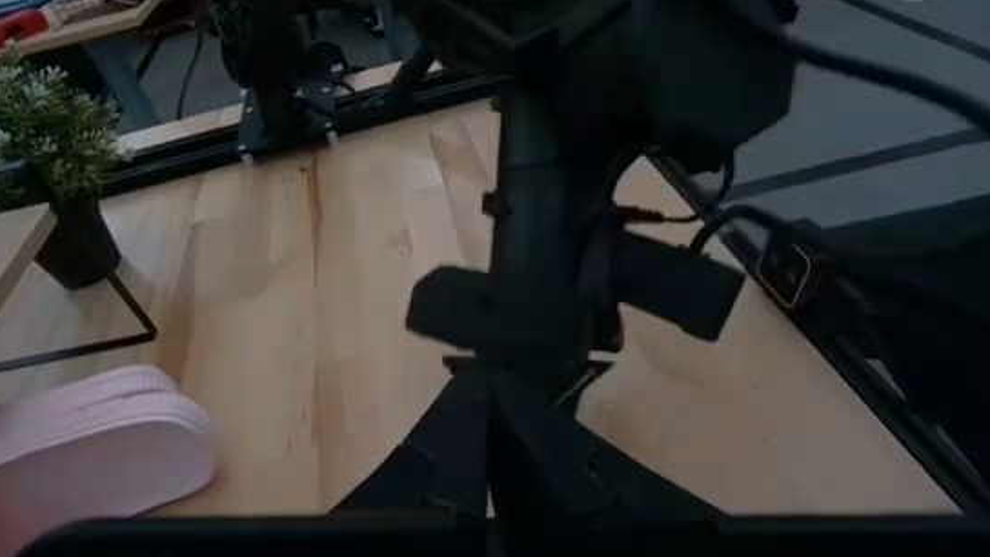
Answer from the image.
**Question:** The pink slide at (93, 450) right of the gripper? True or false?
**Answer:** false

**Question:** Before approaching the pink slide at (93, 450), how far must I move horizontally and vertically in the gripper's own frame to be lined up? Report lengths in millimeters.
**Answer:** 211 millimeters to the left and 146 millimeters down

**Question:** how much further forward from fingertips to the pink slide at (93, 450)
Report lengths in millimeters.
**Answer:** around 198 millimeters

